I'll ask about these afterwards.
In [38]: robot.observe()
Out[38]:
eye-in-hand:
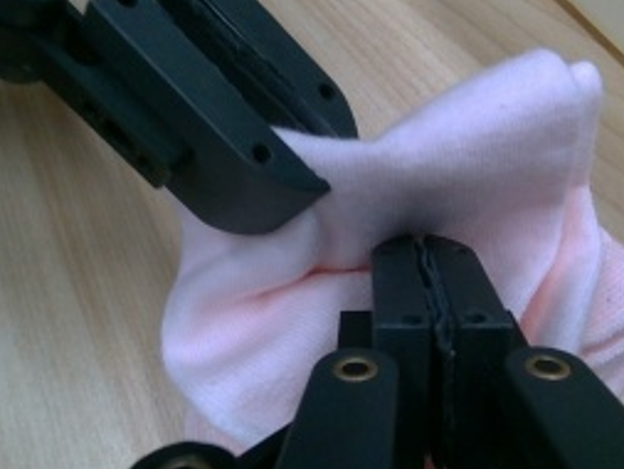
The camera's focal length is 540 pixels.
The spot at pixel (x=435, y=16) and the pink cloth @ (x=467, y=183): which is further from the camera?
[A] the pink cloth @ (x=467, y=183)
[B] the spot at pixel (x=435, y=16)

B

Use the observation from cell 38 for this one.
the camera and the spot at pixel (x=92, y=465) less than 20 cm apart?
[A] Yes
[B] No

A

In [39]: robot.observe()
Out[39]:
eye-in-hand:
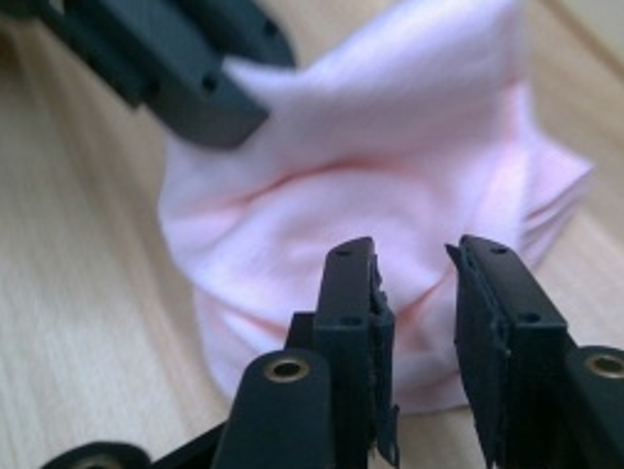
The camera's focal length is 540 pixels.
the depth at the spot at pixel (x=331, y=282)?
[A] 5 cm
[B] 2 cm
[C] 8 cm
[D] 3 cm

C

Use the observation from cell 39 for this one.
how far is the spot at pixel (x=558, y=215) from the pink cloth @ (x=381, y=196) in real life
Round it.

6 cm

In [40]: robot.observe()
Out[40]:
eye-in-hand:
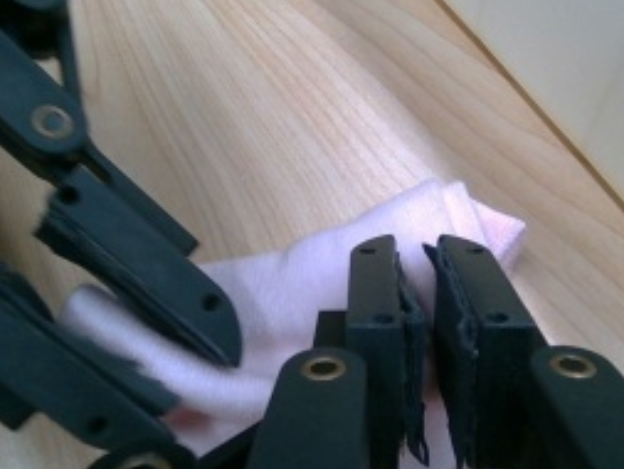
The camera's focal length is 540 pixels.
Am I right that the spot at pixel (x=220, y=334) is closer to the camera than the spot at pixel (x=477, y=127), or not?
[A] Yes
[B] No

A

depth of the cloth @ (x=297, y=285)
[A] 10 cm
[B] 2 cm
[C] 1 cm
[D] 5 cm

A

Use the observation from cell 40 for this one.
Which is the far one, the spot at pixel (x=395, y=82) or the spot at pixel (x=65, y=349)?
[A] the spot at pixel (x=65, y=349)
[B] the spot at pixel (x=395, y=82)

B

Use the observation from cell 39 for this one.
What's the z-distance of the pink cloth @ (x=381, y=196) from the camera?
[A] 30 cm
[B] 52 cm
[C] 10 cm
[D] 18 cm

C

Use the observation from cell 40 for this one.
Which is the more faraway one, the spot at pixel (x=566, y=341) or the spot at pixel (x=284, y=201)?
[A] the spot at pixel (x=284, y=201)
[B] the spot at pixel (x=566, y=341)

A

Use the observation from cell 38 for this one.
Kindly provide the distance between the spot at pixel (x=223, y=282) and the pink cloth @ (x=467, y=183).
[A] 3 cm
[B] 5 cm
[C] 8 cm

B

